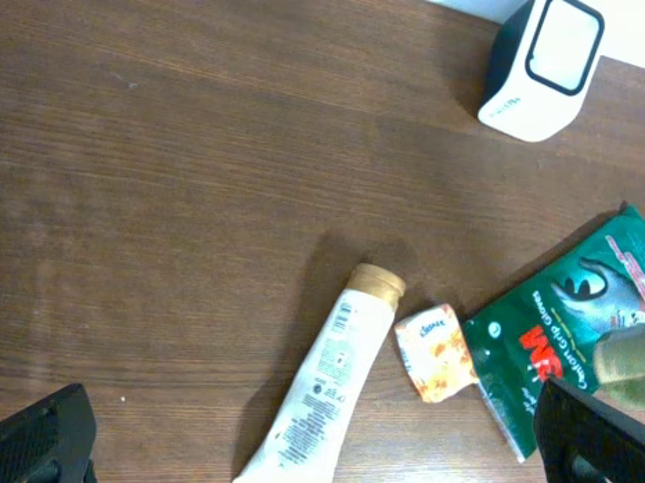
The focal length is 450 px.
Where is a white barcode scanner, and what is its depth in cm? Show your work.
Pixel: (544, 53)
Edges: (491, 50), (588, 83)
Size in the image = √((588 - 491)² + (83 - 50)²) = 102 px
True size ≈ 10.5 cm
Depth = focal length × true size / size in the image = 450 × 10.5 / 102 = 46.3 cm
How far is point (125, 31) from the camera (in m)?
0.382
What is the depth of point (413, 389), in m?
0.414
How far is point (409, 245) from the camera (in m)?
0.436
